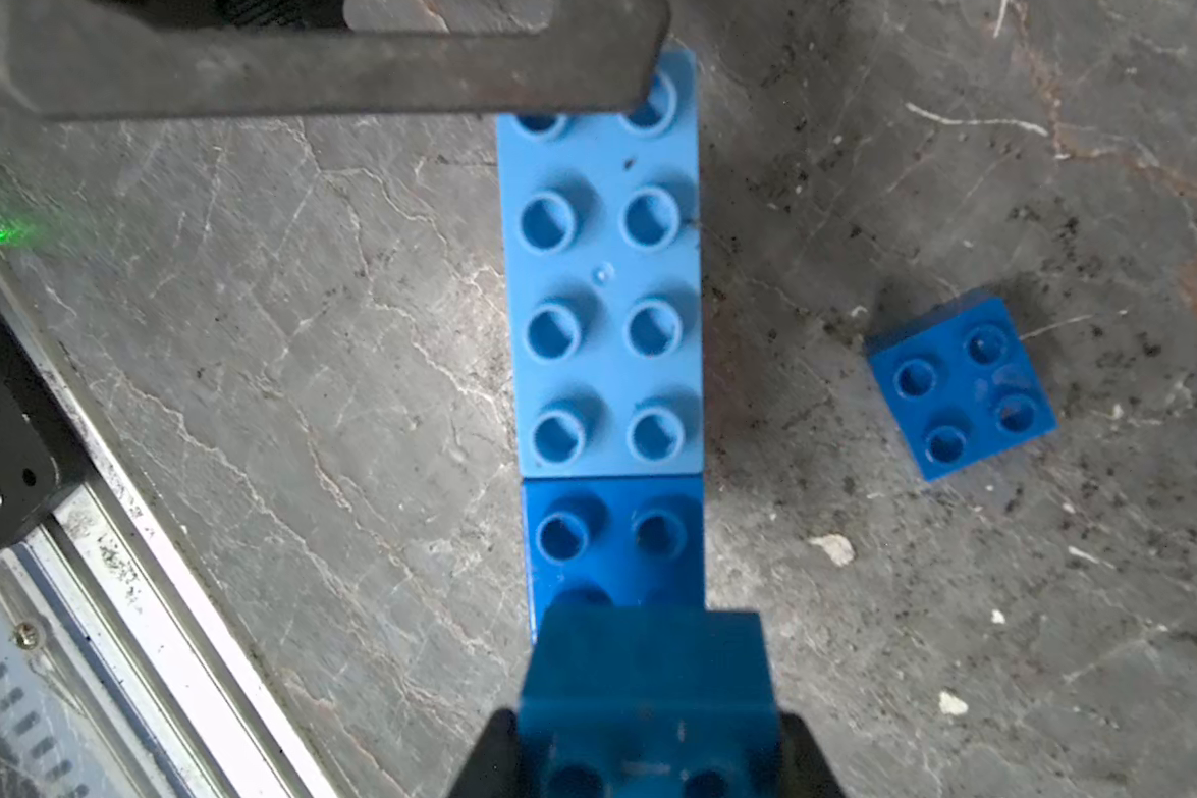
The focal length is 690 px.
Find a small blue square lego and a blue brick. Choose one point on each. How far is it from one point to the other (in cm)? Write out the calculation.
Small blue square lego: at (949, 366), depth ≈ 15.8 cm
Blue brick: at (596, 179), depth ≈ 10.6 cm
Difference in the image plane ≈ 8.1 cm
Depth difference = 15.8 − 10.6 = 5.2 cm
Straight-line distance = √(difference in the image plane² + depth difference²) = √(8.1² + 5.2²) = 9.6 cm
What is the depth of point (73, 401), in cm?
24.4
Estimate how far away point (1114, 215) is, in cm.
16.2
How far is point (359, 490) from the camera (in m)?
0.22
